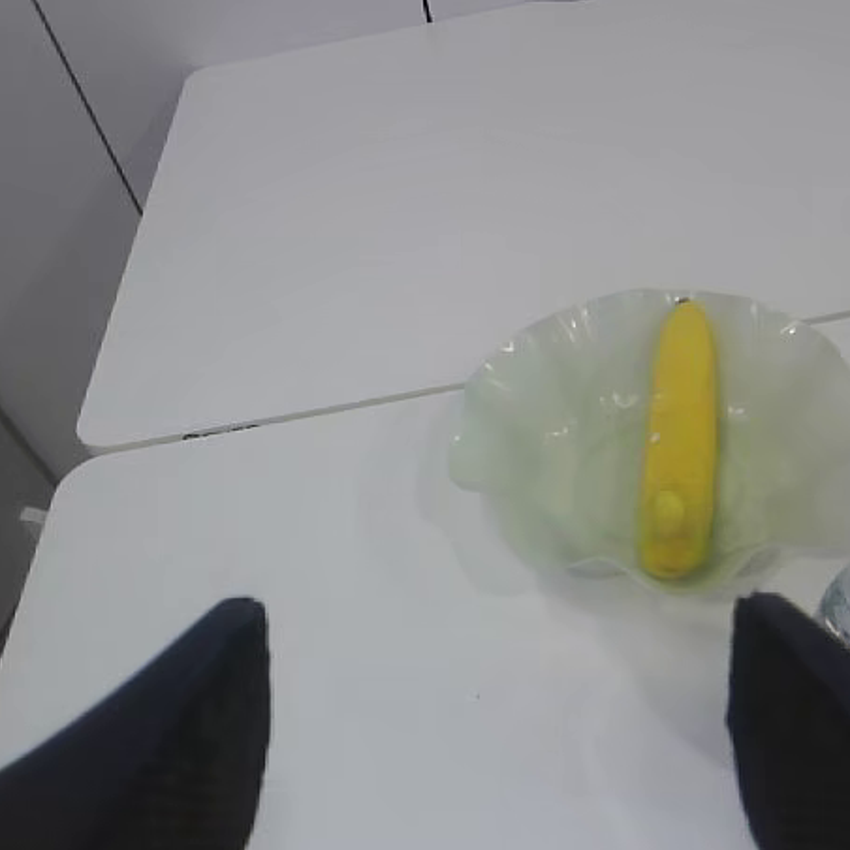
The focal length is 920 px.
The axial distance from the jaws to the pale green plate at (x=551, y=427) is 0.406 meters.
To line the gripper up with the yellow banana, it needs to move 0.101 meters right.
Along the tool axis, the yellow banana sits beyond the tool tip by 0.356 meters.
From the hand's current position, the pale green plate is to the right.
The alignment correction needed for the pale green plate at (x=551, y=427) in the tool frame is 0.037 meters right and 0.124 meters down.
